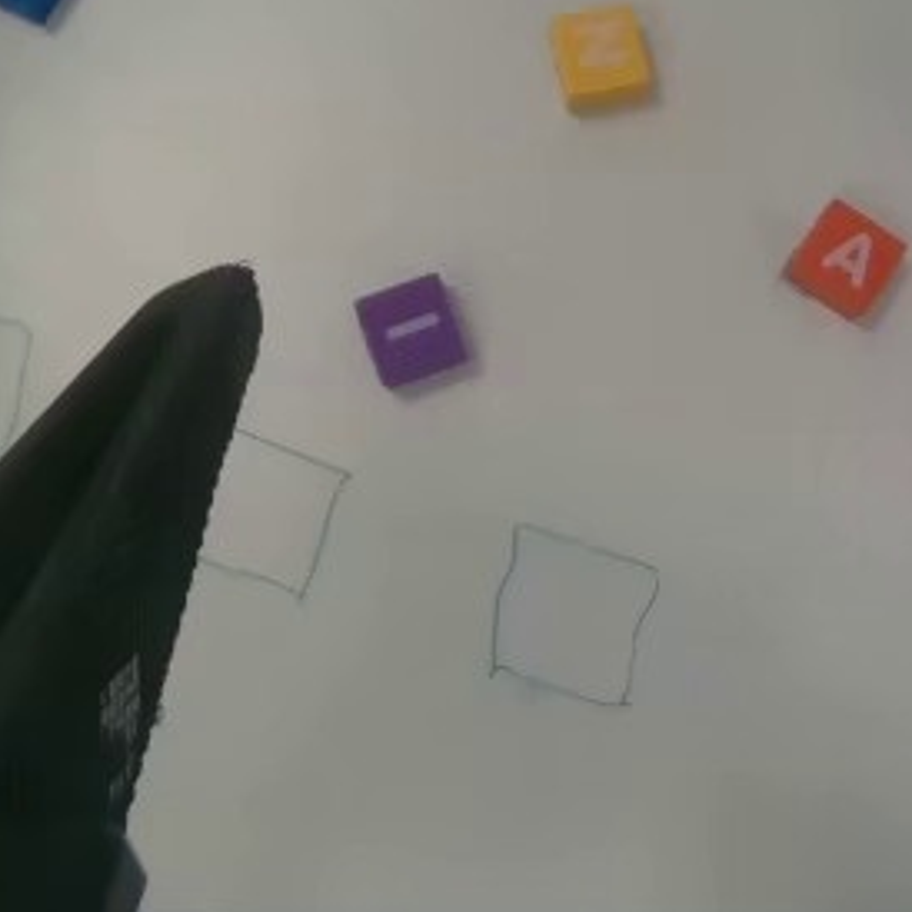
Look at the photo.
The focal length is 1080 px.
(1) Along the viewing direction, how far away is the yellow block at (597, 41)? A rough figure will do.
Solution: Close to 15 in.
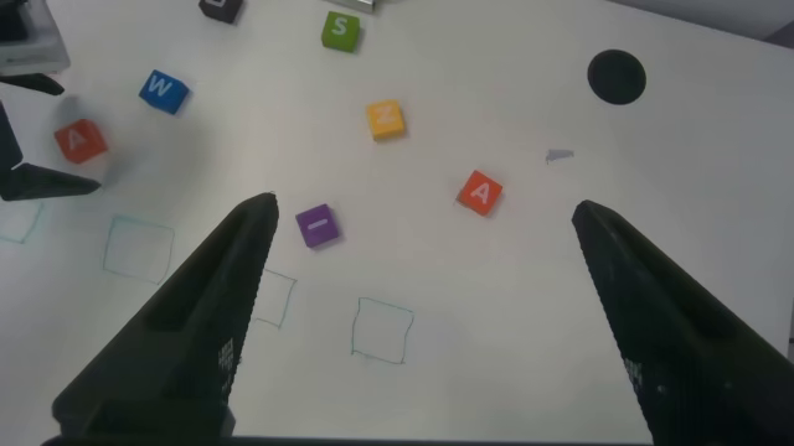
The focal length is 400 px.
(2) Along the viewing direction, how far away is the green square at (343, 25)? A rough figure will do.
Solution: Close to 15 in.
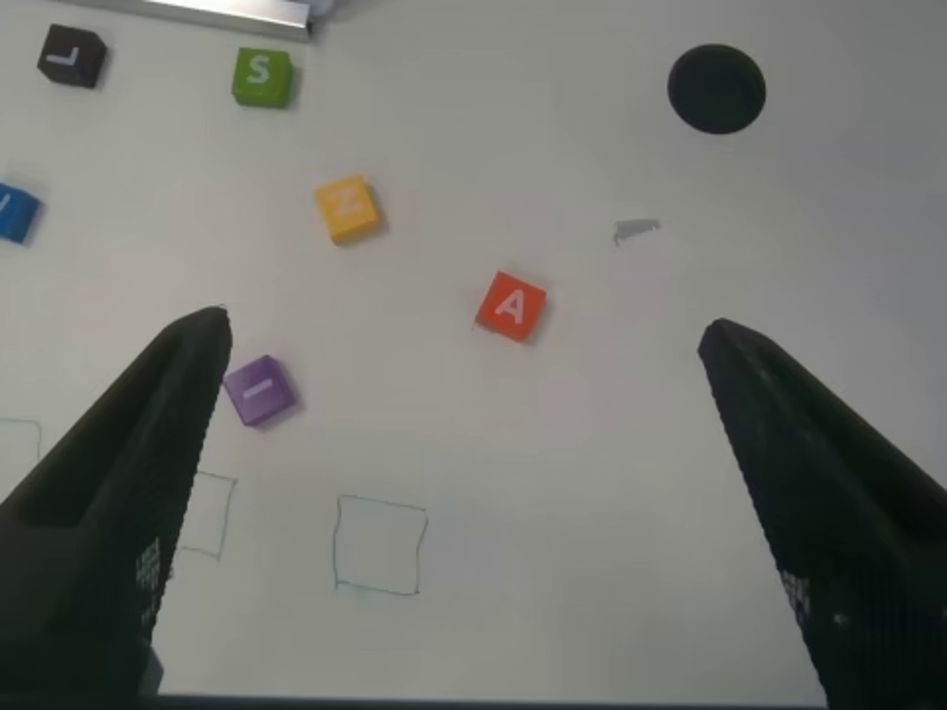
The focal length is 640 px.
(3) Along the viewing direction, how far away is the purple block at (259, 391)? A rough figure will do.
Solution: Close to 14 in.
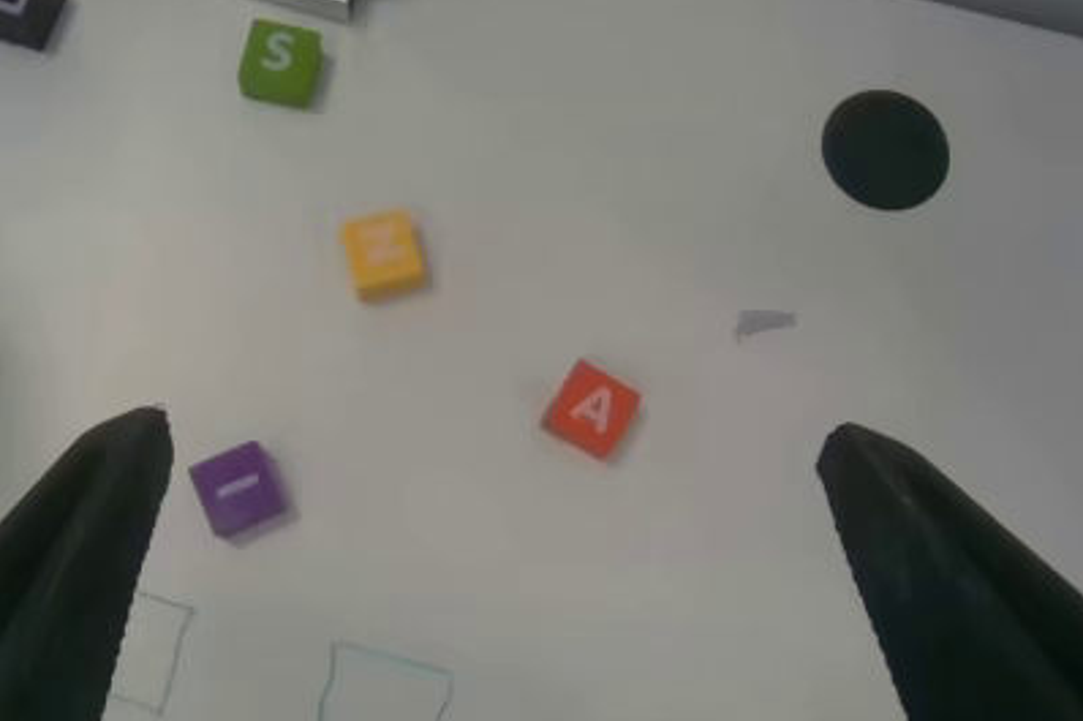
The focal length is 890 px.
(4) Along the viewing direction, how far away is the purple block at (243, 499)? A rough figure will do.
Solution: Close to 14 in.
